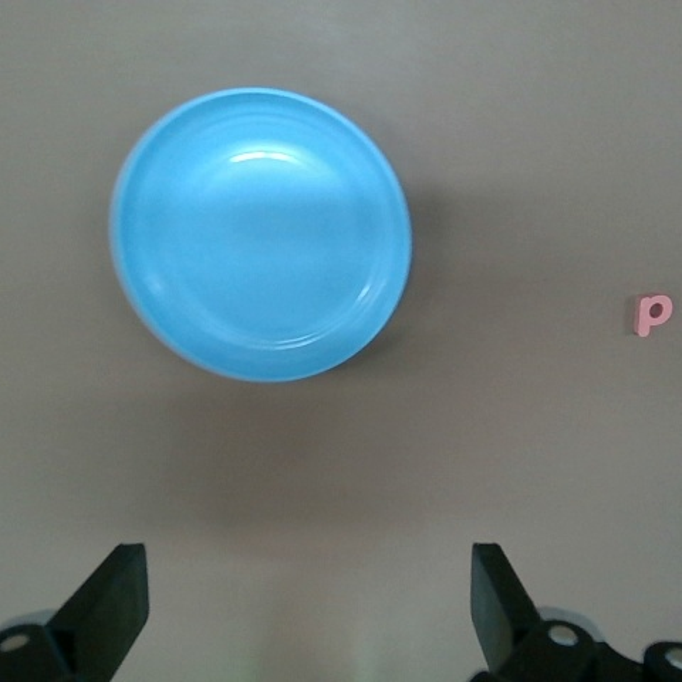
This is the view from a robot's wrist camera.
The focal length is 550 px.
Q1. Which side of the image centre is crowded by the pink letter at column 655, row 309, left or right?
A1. right

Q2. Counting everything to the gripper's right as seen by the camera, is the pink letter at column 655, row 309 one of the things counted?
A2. yes

